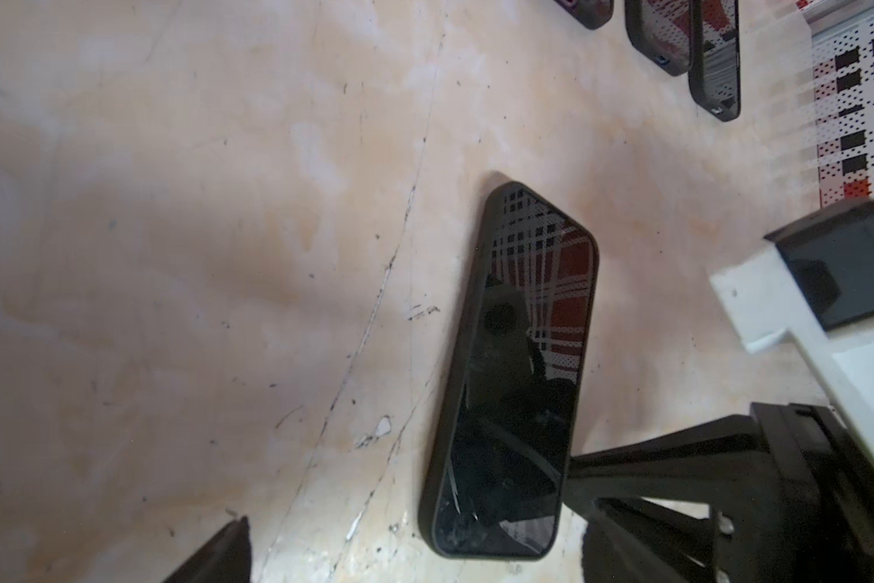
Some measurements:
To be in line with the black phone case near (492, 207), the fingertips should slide 3.6 centimetres right.
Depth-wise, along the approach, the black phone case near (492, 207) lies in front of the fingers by 11.7 centimetres.
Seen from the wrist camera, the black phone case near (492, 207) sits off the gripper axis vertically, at 5.2 centimetres up.
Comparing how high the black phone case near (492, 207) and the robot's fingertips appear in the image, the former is higher.
